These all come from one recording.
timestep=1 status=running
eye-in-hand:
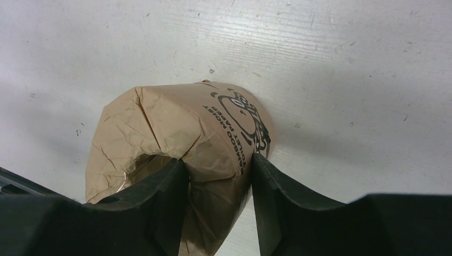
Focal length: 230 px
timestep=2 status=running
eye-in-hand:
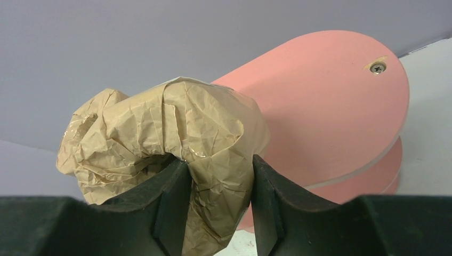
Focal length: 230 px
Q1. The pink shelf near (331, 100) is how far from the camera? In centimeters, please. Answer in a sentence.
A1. I'd estimate 23.1 cm.

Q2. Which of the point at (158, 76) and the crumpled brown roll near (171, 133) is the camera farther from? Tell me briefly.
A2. Farther: the point at (158, 76)

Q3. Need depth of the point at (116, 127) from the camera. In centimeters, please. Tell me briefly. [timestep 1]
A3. Maybe 12.8 cm.

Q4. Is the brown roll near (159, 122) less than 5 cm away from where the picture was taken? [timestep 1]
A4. no

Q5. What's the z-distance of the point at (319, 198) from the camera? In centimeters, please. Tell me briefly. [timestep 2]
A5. 7.5 cm.

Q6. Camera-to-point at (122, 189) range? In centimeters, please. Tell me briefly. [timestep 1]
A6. Approximately 13.2 cm.

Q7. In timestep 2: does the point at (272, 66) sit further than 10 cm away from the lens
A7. yes

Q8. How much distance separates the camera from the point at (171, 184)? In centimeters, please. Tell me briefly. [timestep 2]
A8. 9.0 cm from the camera.

